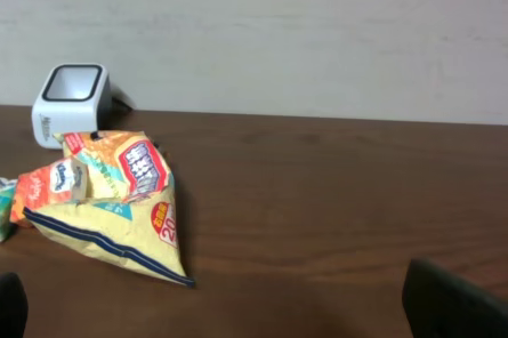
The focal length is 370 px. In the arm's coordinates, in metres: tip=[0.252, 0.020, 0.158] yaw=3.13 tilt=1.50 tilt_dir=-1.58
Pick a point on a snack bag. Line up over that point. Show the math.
Snack bag: pixel (56, 184)
Spot straight below the gripper: below the picture
Error right in the picture ≈ -0.144 m
Error up in the picture ≈ 0.229 m
Picture right, in the arm's axes = (cos(yaw), sin(yaw)) = (cos(3.13), sin(3.13)) = (-1.000, 0.012)
Picture up, in the arm's axes = (-sin(yaw), cos(yaw)) = (-0.012, -1.000)
Move = error right · picture right + error up · picture up = -0.144 · (-1.000, 0.012) + 0.229 · (-0.012, -1.000) = (0.141, -0.231) m
Target = tip + move = (0.252, 0.020) + (0.141, -0.231) = (0.393, -0.211) m
Distance to move = √(0.141² + (-0.231)²) = 0.271 m
Lined up before moving (within 0.02 m)? 0.271 ≥ 0.02, so no
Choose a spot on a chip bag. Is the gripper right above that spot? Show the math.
Chip bag: pixel (117, 227)
Spot straight below the gripper: below the picture
Error right in the picture ≈ -0.069 m
Error up in the picture ≈ 0.154 m
Picture right, in the arm's axes = (cos(yaw), sin(yaw)) = (cos(3.13), sin(3.13)) = (-1.000, 0.012)
Picture up, in the arm's axes = (-sin(yaw), cos(yaw)) = (-0.012, -1.000)
Move = error right · picture right + error up · picture up = -0.069 · (-1.000, 0.012) + 0.154 · (-0.012, -1.000) = (0.067, -0.155) m
Target = tip + move = (0.252, 0.020) + (0.067, -0.155) = (0.319, -0.135) m
Distance to move = √(0.067² + (-0.155)²) = 0.169 m
Lined up (within 0.02 m)? 0.169 ≥ 0.02, so no
